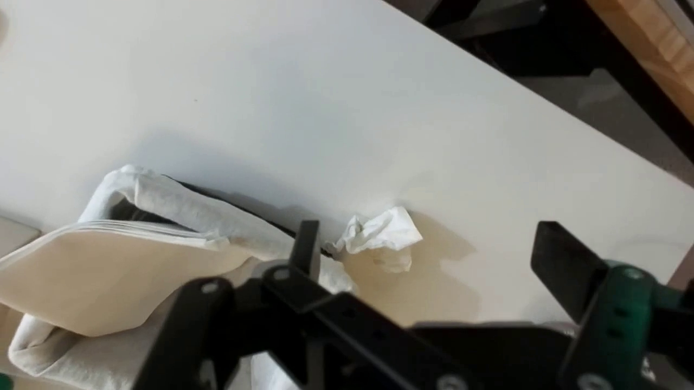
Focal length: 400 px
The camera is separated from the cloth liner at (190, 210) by 0.247 m.
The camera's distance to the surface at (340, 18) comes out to 0.307 m.
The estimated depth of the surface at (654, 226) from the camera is 0.421 m.
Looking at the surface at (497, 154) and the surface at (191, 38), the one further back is the surface at (497, 154).
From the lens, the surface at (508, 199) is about 0.380 m away.
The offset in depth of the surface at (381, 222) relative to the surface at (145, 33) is 0.055 m.
